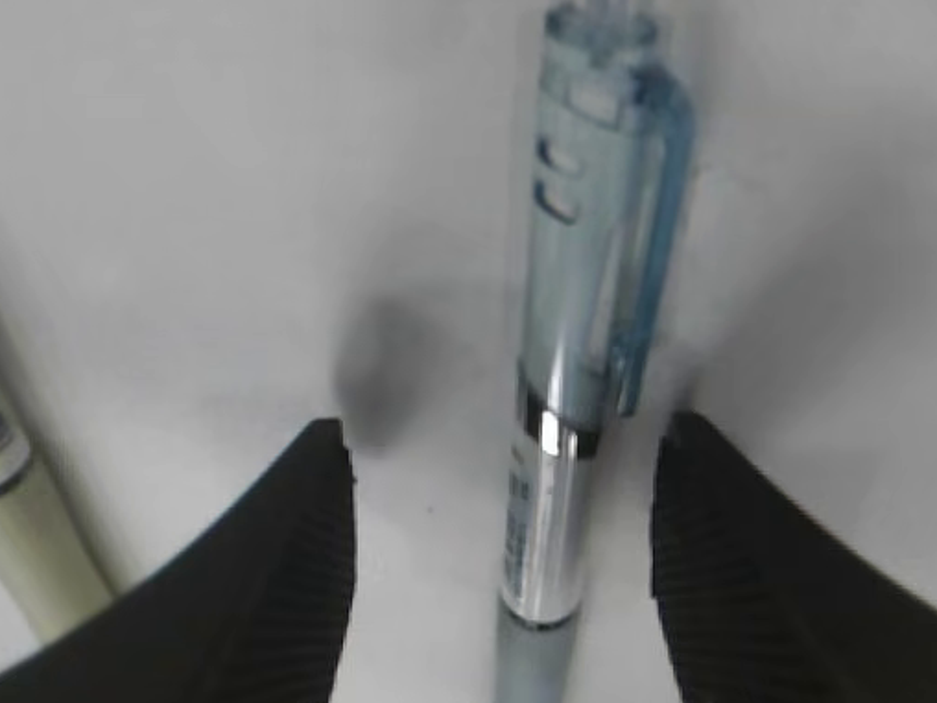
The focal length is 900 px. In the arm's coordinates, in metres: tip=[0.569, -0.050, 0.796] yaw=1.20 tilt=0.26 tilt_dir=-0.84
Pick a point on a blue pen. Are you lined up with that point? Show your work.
Blue pen: pixel (576, 436)
Spot straight below the gripper: (498, 442)
Gap right in the picture ≈ 0.010 m
Gap up in the picture ≈ 0.009 m
Picture right, in the arm's axes = (cos(yaw), sin(yaw)) = (cos(1.20), sin(1.20)) = (0.362, 0.932)
Picture up, in the arm's axes = (-sin(yaw), cos(yaw)) = (-0.932, 0.362)
Move = gap right × picture right + gap up × picture up = 0.010 × (0.362, 0.932) + 0.009 × (-0.932, 0.362) = (-0.005, 0.013) m
New position = tip + move = (0.569, -0.050) + (-0.005, 0.013) = (0.564, -0.037) m
Length of the move = √((-0.005)² + 0.013²) = 0.014 m
Lined up (within 0.02 m)? 0.014 < 0.02, so yes
